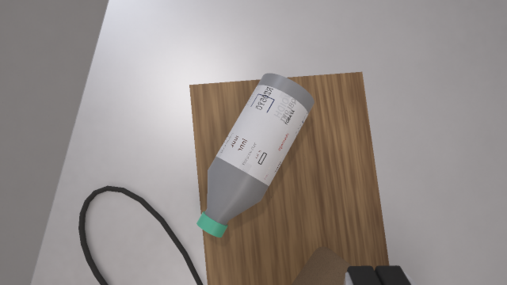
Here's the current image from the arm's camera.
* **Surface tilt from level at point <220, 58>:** 0°
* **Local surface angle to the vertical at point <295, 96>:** 75°
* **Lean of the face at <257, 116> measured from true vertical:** 61°
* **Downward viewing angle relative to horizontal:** 82°
